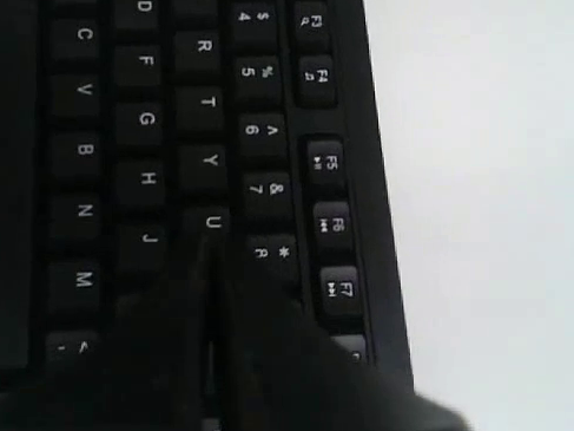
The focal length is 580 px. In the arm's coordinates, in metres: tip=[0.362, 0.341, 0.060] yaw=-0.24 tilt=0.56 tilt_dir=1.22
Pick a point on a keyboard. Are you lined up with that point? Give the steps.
Keyboard: pixel (147, 69)
Going straight down, the gripper lands at: (196, 293)
Gap right in the picture ≈ -0.015 m
Gap up in the picture ≈ 0.067 m
Picture right, in the arm's axes = (cos(yaw), sin(yaw)) = (cos(-0.24), sin(-0.24)) = (0.971, -0.238)
Picture up, in the arm's axes = (-sin(yaw), cos(yaw)) = (0.238, 0.971)
Move = gap right × picture right + gap up × picture up = -0.015 × (0.971, -0.238) + 0.067 × (0.238, 0.971) = (0.001, 0.069) m
New position = tip + move = (0.362, 0.341) + (0.001, 0.069) = (0.363, 0.410) m
Distance to move = √(0.001² + 0.069²) = 0.069 m
Lined up (within 0.02 m)? 0.069 ≥ 0.02, so no
